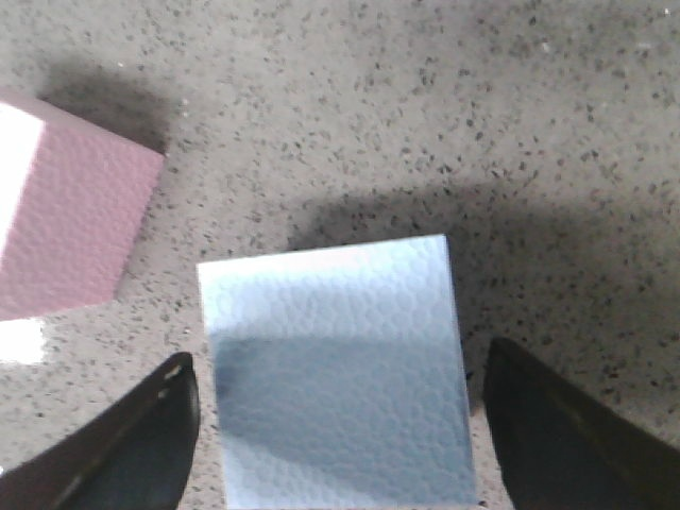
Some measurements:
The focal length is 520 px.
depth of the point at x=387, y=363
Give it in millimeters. 118 mm.
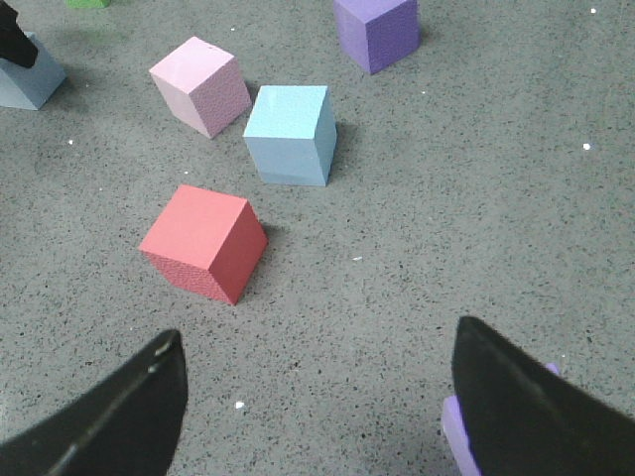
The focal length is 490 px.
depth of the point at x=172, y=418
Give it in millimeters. 105 mm.
